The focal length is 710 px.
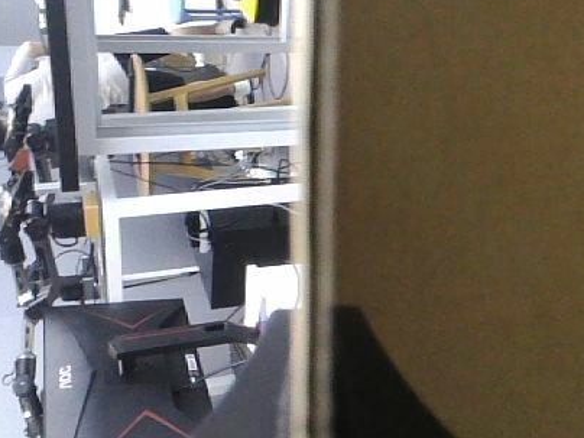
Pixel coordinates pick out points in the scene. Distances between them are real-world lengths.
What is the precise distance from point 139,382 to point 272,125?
885 millimetres

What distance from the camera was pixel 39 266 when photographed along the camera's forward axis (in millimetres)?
2278

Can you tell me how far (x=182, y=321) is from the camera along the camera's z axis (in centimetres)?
217.1

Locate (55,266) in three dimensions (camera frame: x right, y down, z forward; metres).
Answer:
(-0.747, 0.149, 2.310)

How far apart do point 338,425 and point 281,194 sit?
2.262 metres

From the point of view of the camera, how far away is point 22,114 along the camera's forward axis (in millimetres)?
2415

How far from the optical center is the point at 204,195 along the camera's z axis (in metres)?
2.188

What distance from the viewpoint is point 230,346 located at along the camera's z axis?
2067 millimetres

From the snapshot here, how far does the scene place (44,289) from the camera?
2325mm

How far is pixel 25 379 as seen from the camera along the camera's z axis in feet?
7.637

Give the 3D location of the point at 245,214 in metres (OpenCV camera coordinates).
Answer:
(-0.160, -0.016, 2.448)

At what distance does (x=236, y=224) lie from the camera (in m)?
2.446

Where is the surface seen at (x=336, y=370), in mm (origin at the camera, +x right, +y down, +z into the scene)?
(6, 20, 96)

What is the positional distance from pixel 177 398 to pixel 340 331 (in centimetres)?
182.8

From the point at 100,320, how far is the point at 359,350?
2103 mm

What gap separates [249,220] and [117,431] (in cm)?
90.5

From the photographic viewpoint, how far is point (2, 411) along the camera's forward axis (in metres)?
2.984

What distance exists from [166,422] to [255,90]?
2.275 meters
